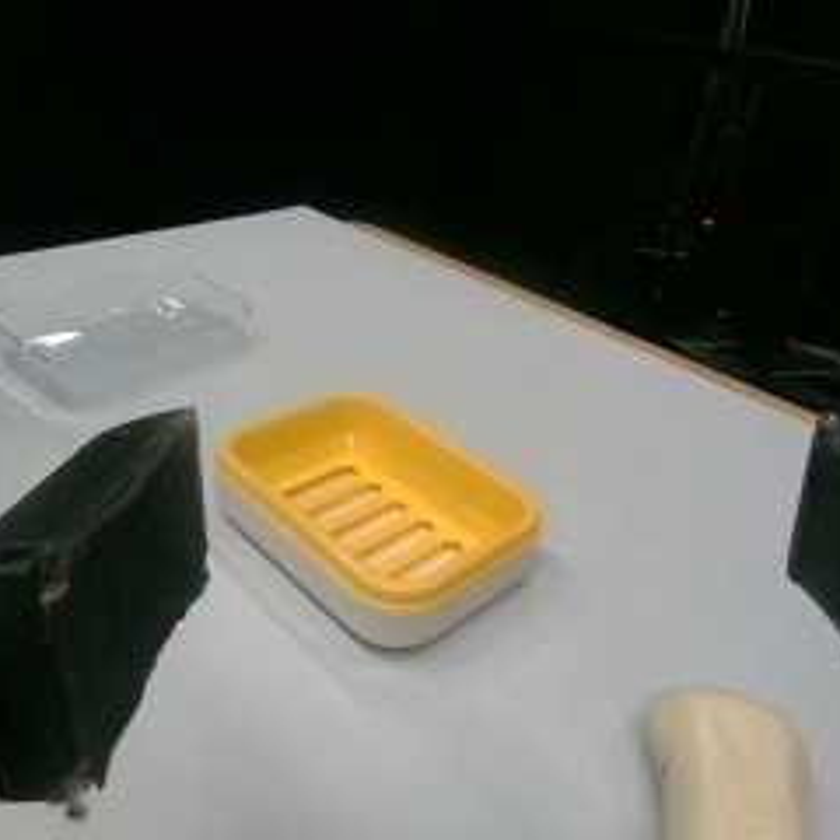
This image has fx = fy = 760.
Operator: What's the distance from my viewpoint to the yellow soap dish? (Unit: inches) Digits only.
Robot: 13.1
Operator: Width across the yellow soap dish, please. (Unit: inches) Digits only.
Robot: 5.3
